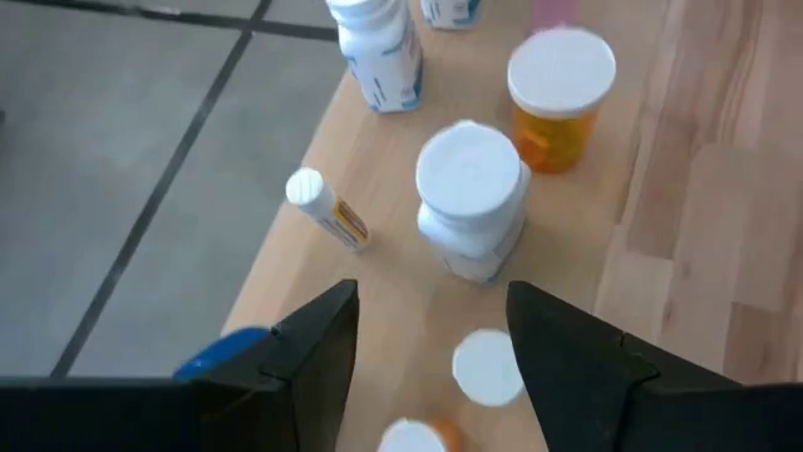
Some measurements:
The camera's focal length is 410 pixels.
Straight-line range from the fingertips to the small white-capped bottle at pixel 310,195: 9.7 centimeters.
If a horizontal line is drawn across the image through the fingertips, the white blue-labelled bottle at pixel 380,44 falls above it.
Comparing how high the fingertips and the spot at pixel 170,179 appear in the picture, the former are lower.
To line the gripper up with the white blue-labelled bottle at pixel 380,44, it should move 2.4 centimeters left and 7.5 centimeters up.
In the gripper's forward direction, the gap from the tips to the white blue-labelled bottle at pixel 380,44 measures 15.1 centimeters.
